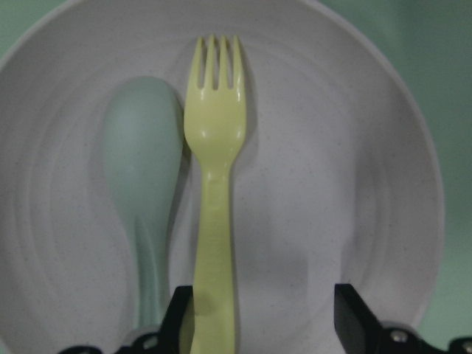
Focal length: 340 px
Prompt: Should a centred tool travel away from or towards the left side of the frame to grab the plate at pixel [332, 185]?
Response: away from

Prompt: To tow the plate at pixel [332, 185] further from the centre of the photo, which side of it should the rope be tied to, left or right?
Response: right

